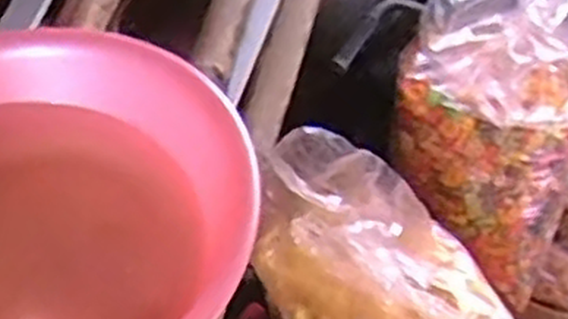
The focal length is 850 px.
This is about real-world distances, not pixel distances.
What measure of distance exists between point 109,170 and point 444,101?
819mm

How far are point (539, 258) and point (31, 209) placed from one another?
1.14m

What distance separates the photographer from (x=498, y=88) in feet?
4.71

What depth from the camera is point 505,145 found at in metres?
1.50

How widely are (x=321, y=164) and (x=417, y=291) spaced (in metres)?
0.24

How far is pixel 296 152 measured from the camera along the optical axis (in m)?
1.25

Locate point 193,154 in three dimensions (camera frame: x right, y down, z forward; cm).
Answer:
(-8.3, -0.4, 78.1)

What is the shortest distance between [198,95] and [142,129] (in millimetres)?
72

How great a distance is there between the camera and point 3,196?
76.7cm

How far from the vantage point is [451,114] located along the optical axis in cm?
148.8

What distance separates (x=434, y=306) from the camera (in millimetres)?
1268

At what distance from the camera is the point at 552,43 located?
1337 mm

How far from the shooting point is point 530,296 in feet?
5.40

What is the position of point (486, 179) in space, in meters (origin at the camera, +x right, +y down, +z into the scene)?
(0.363, 0.036, 1.531)

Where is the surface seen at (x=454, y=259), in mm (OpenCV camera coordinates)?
(283, 167, 1413)

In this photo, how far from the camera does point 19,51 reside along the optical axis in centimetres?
81.2
